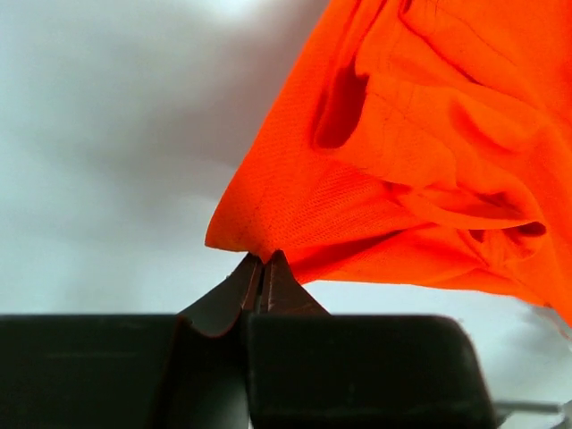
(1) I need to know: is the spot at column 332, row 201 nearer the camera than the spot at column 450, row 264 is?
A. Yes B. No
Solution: A
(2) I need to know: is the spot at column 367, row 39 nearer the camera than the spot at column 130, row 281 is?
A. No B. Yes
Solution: B
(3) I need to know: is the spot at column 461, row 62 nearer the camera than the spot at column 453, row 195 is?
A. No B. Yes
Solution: B
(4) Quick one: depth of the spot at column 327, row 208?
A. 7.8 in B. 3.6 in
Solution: A
